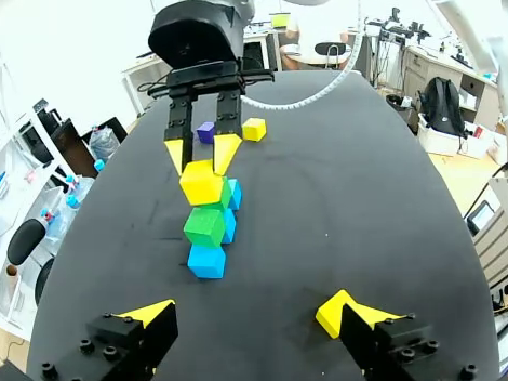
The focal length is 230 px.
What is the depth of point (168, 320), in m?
0.095
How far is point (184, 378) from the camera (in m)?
0.179
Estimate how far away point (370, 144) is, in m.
0.350
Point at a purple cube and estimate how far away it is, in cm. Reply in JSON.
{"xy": [205, 132], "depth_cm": 38.9}
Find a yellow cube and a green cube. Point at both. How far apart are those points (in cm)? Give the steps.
Yellow cube: pixel (200, 184), depth ≈ 20.2 cm
Green cube: pixel (205, 227), depth ≈ 21.3 cm
Gap in the image plane ≈ 4.0 cm
Depth gap = 21.3 - 20.2 = 1.1 cm
Straight-line distance = sqrt(gap in the image plane^2 + depth gap^2) = sqrt(4.0^2 + 1.1^2) = 4.1 cm
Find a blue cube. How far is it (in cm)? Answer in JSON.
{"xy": [208, 260], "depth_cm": 22.4}
